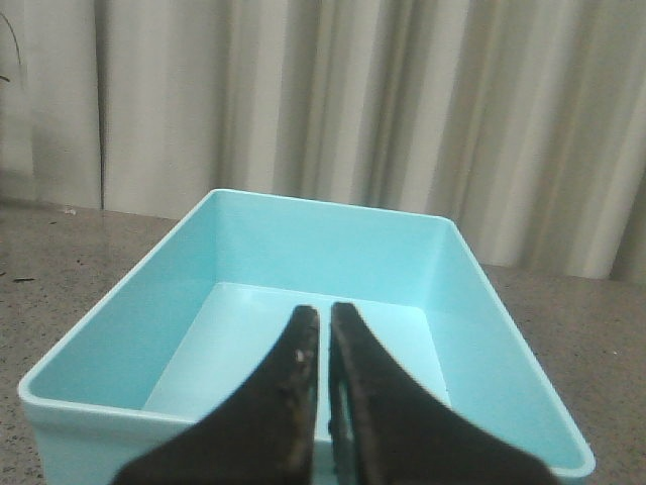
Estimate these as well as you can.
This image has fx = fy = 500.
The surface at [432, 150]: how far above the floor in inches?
5.8 inches
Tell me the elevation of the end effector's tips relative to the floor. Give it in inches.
7.3 inches
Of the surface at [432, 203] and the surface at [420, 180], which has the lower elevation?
the surface at [432, 203]
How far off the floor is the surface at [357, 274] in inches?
1.5 inches
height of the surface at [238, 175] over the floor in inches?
2.9 inches
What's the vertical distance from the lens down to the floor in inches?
10.1 inches
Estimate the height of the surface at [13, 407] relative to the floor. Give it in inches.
0.0 inches
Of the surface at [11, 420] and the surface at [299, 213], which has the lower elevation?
the surface at [11, 420]
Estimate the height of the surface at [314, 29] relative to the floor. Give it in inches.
10.7 inches
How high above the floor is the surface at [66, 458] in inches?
3.0 inches
